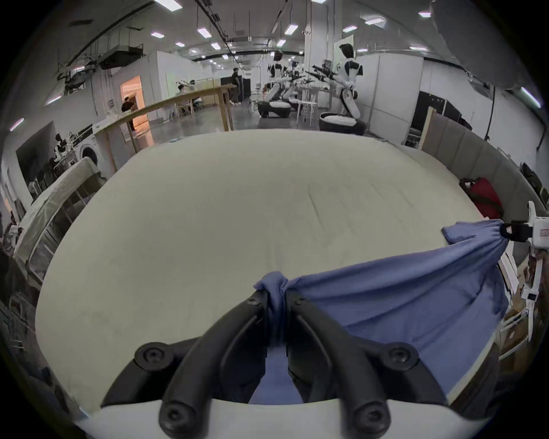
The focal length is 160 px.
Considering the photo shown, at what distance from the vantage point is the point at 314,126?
262.2 centimetres

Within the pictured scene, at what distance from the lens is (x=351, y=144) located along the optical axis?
0.677 metres

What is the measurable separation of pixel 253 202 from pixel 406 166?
2.334 feet

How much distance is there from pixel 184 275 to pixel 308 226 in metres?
0.227

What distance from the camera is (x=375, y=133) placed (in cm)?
248.6

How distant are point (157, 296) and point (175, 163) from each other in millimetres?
508

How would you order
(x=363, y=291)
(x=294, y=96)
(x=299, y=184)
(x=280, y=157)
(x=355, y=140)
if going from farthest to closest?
(x=294, y=96), (x=355, y=140), (x=280, y=157), (x=299, y=184), (x=363, y=291)

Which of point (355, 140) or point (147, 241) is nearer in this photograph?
point (147, 241)

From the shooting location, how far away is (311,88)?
8.490 ft

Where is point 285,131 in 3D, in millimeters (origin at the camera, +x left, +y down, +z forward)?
(-55, -463, 769)

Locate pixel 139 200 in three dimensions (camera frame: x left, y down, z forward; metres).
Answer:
(0.389, -0.055, 0.362)

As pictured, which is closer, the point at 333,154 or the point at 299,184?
the point at 299,184

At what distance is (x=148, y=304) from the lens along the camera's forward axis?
0.176 m

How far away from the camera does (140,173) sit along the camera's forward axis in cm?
49.5

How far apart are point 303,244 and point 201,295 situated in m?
0.177

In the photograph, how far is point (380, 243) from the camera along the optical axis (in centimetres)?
26.2

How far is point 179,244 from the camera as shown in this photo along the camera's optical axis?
26.0 centimetres

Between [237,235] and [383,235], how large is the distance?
27.8cm

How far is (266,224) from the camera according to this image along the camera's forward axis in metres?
0.296

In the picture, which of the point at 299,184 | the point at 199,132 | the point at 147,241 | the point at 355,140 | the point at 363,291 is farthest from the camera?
the point at 199,132

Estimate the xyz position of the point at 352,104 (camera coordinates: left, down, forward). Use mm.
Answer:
(-1139, -1680, 1802)

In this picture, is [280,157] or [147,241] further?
[280,157]

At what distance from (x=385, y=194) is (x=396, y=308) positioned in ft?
1.098
